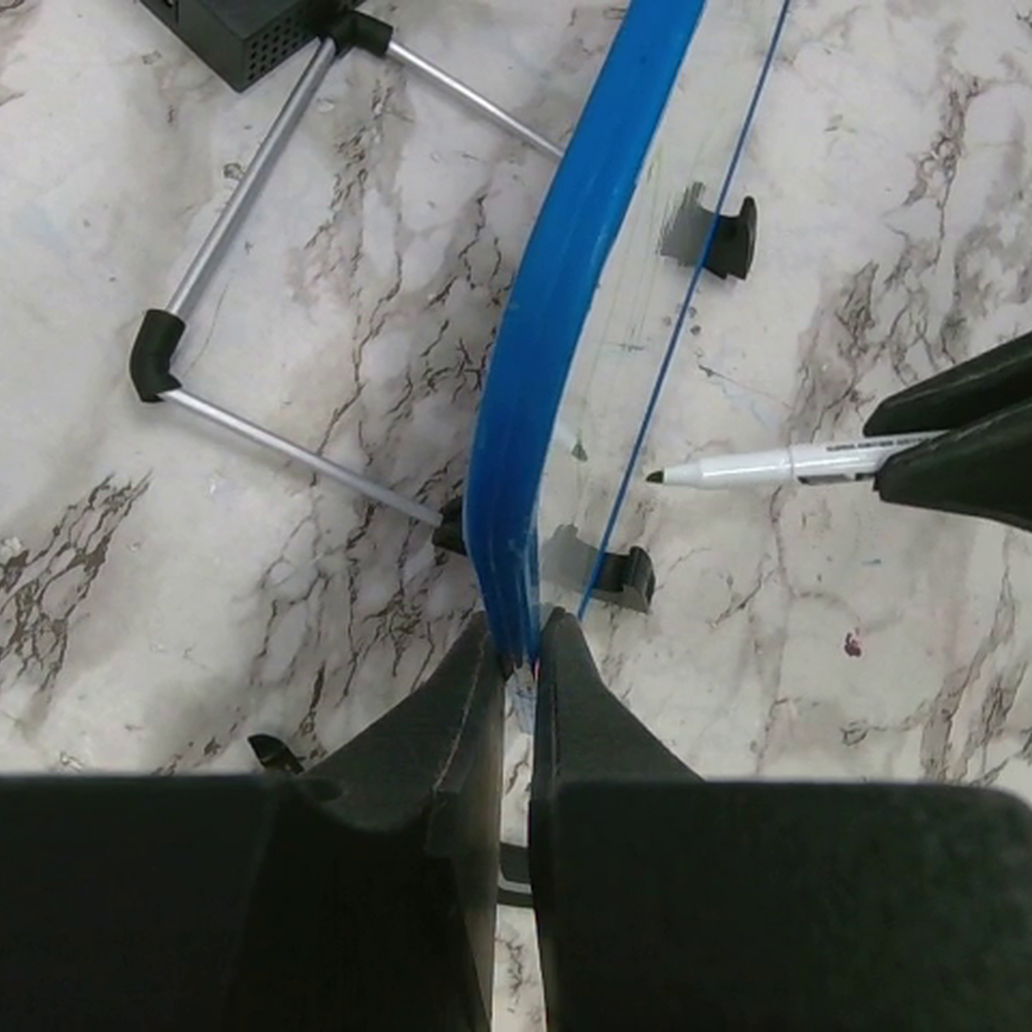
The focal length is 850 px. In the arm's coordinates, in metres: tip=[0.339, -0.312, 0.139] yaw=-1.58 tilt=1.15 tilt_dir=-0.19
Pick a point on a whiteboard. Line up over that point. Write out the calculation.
Whiteboard: pixel (568, 259)
Going straight down, the gripper lands at: (393, 676)
Gap right in the picture ≈ -0.021 m, after correcting for the viewing angle (in raw pixels, the point is right of the landing spot)
Gap up in the picture ≈ 0.030 m
Picture right, in the arm's axes = (cos(yaw), sin(yaw)) = (cos(-1.58), sin(-1.58)) = (-0.009, -1.000)
Picture up, in the arm's axes = (-sin(yaw), cos(yaw)) = (1.000, -0.009)
Move = gap right * picture right + gap up * picture up = -0.021 * (-0.009, -1.000) + 0.030 * (1.000, -0.009) = (0.030, 0.021) m
New position = tip + move = (0.339, -0.312) + (0.030, 0.021) = (0.369, -0.291) m
Distance to move = sqrt(0.030^2 + 0.021^2) = 0.037 m
Lined up to begin with (within 0.02 m)? 0.037 >= 0.02, so no
